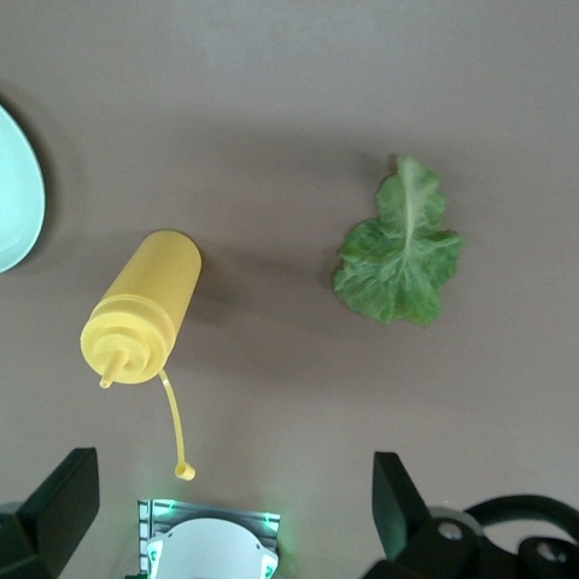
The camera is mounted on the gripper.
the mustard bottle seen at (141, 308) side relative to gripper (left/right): Left.
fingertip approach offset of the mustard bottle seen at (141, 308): 16.7 cm.
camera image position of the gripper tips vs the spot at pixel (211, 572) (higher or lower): Higher.
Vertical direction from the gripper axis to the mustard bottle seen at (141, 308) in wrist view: Up.
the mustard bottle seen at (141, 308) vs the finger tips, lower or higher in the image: Higher.
